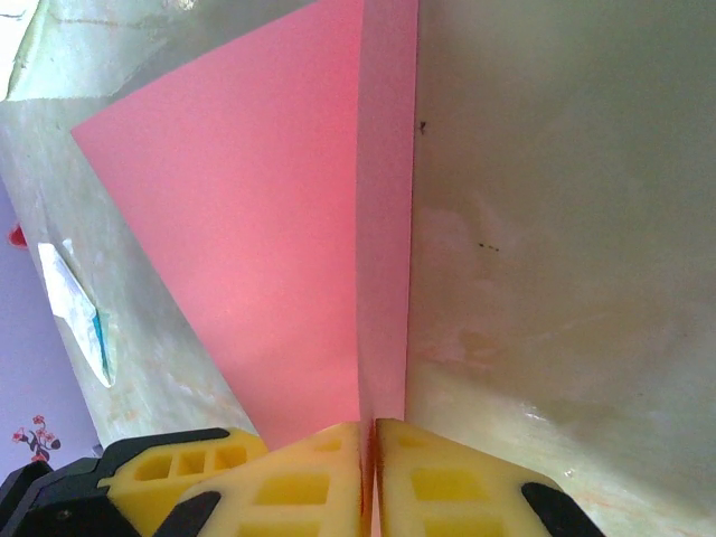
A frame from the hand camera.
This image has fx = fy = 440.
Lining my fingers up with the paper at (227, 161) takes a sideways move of 4 cm to the left.
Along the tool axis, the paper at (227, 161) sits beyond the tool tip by 6 cm.
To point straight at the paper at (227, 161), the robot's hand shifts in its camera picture up.
